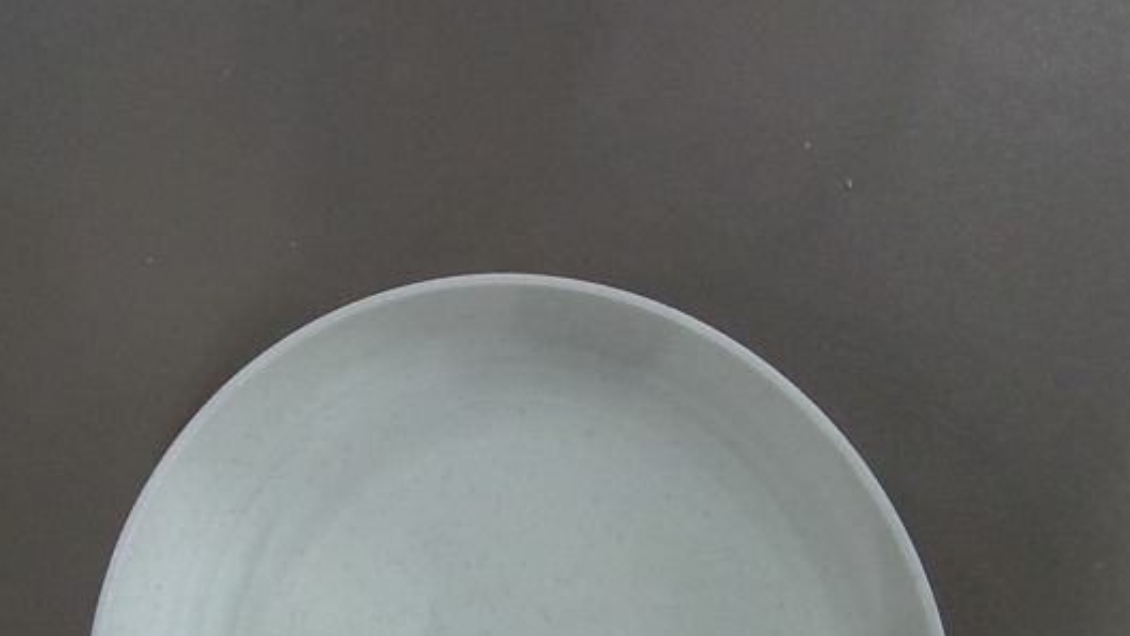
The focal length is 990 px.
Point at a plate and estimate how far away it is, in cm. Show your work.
Pixel: (478, 495)
Edge pixels: (108, 580), (925, 580)
Apparent size = 925 - 108 = 817 px
Real size ~ 19.2 cm
Distance = focal length * real size / apparent size = 990 * 19.2 / 817 = 23.3 cm
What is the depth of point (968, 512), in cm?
23.7
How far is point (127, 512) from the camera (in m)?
0.28
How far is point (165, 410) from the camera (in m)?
0.28
